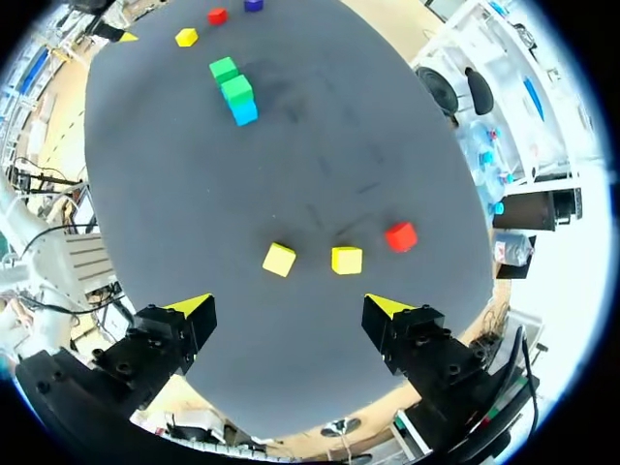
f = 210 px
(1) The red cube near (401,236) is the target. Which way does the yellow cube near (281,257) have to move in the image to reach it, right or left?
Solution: Right.
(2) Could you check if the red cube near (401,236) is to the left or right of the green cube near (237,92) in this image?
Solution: Right.
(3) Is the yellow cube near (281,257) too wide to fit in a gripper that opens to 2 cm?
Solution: Yep.
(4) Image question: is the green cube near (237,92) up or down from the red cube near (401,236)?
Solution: Up.
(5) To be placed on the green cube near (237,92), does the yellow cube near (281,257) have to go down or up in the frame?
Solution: Up.
